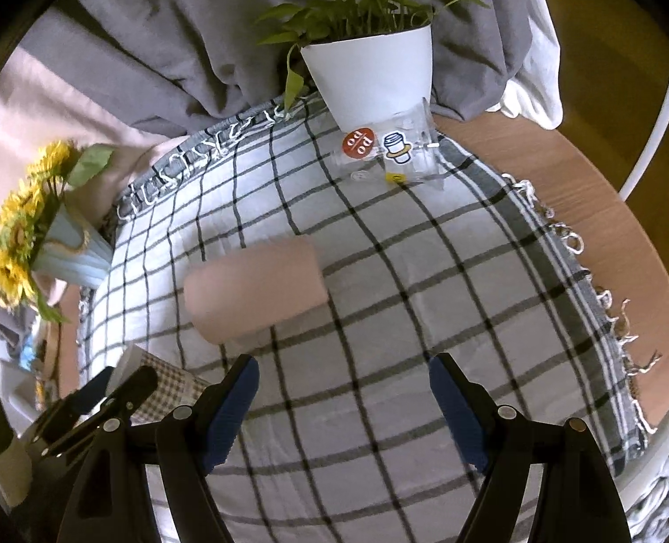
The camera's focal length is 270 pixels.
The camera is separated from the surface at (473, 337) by 18.4cm.
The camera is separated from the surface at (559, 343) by 15.8cm.
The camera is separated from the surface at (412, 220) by 24.6cm.
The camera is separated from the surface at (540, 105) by 26.0cm.
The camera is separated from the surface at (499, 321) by 18.3cm.
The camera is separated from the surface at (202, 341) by 24.7cm.
